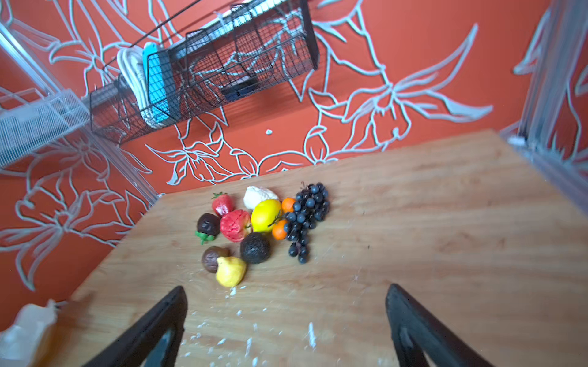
Prompt: In a depth visualization where nearer surfaces are drawn brighter, which would appear darker, the dark glossy fruit at (256, 251) or the strawberry at (221, 199)?
Response: the strawberry

Prompt: With fake shallow focus locked on the nearest part of the scene, which of the dark glossy fruit at (256, 251) or the strawberry at (221, 199) would look crisper?
Response: the dark glossy fruit

